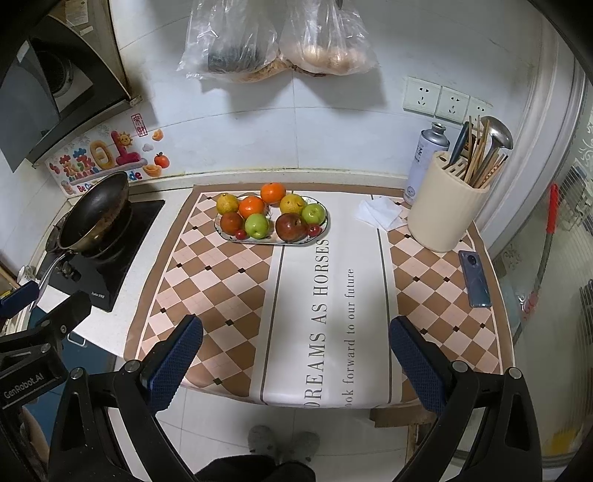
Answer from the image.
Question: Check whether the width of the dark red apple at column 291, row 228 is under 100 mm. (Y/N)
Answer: Y.

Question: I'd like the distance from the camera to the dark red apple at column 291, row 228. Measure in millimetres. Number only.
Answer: 483

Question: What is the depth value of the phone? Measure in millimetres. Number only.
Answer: 410

